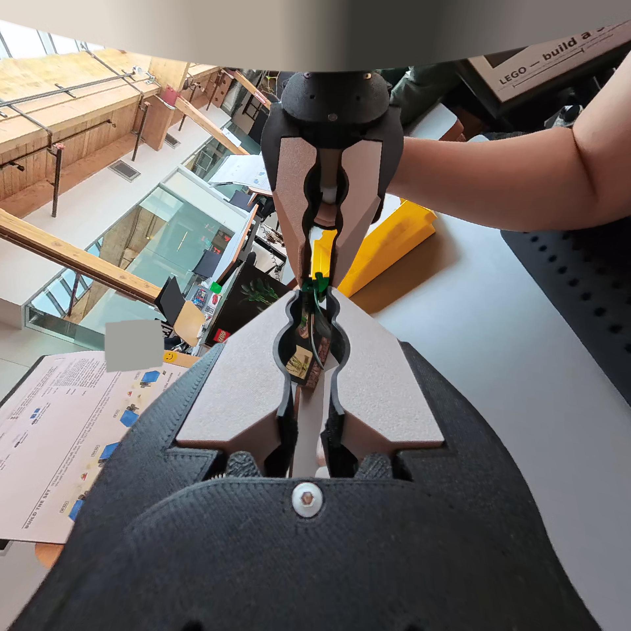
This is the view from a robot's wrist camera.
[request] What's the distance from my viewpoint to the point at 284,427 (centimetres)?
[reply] 7.4 centimetres.
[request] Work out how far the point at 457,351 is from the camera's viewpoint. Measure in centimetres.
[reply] 37.9 centimetres.
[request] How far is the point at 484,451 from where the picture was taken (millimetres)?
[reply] 62 millimetres.
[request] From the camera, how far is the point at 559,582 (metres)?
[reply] 0.043 metres.
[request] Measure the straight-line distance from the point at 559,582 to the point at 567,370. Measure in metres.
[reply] 0.321 metres.
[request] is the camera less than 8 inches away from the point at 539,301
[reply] No.
